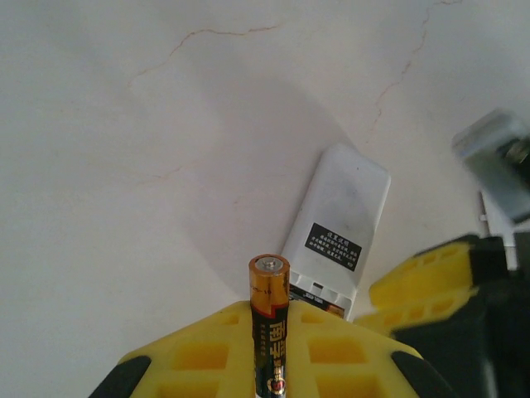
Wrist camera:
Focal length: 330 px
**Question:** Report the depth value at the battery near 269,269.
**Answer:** 3.1 inches

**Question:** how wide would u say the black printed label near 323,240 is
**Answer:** 0.7 inches

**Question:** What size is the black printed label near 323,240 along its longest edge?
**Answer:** 1.4 inches

